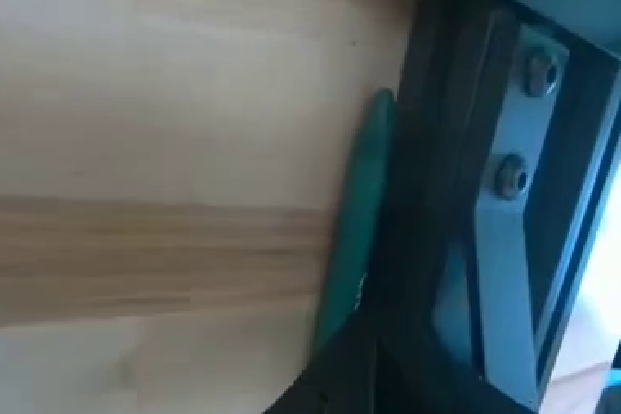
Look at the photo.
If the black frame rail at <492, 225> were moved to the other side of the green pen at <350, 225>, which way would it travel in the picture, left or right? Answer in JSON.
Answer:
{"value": "left"}
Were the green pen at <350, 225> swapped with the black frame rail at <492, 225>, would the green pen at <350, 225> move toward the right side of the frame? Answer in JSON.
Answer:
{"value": "yes"}
